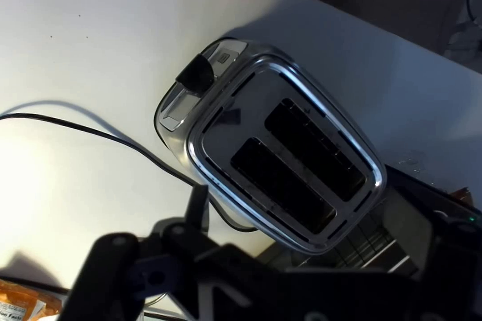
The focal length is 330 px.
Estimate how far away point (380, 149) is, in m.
0.560
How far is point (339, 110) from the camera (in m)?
0.332
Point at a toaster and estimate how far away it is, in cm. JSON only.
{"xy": [258, 132], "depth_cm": 32.0}
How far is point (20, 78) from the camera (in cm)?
40.8
